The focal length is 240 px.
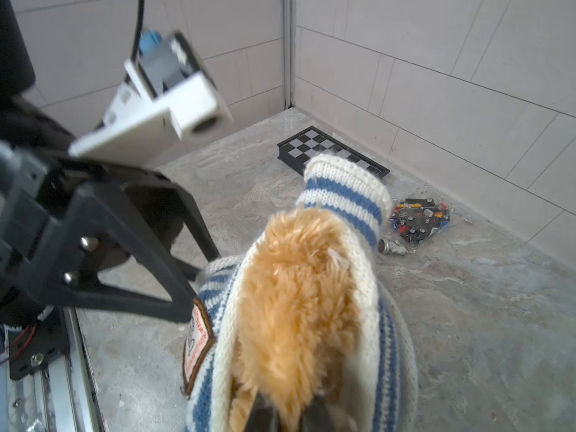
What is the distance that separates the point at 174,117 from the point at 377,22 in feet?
1.918

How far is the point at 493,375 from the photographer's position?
1.086ft

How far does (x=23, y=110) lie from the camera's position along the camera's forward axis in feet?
0.486

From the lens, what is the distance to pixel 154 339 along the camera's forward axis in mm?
365

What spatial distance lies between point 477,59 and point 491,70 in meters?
0.029

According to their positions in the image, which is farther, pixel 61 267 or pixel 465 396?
pixel 465 396

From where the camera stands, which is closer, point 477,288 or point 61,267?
point 61,267

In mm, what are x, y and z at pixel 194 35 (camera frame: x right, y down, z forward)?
(-229, -409, 616)

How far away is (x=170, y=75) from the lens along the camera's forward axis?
0.136m

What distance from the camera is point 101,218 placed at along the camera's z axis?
11.6cm

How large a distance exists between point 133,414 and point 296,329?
1.243 feet

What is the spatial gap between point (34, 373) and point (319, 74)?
854 mm

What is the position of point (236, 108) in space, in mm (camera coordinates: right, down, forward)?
(-164, -312, 779)

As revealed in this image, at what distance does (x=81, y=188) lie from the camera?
114 mm

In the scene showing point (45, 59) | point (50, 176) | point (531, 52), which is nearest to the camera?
point (50, 176)

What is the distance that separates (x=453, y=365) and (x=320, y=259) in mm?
381

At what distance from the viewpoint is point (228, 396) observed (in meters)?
0.088

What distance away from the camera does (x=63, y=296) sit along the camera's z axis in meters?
0.121

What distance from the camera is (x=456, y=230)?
1.615ft

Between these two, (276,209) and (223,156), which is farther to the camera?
(223,156)

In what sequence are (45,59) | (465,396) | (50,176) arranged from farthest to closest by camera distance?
(45,59) > (465,396) > (50,176)

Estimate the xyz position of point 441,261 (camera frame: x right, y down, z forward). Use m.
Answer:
(0.282, 0.081, 0.448)

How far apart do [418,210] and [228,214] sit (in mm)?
391
